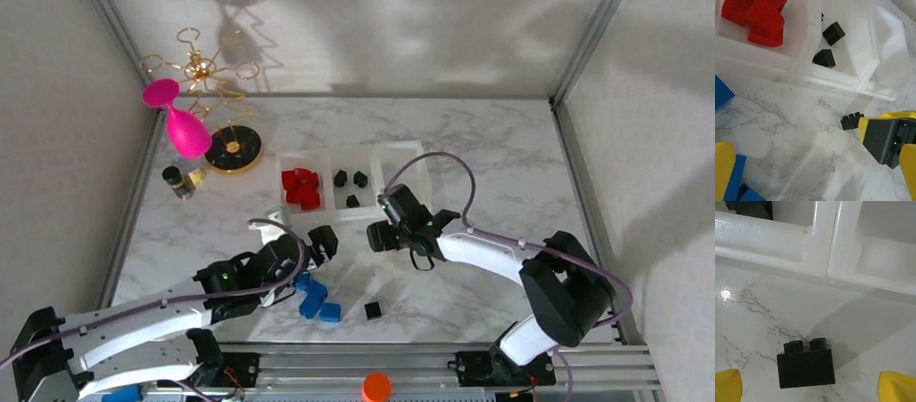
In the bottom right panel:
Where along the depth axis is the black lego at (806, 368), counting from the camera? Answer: Approximately 4 in.
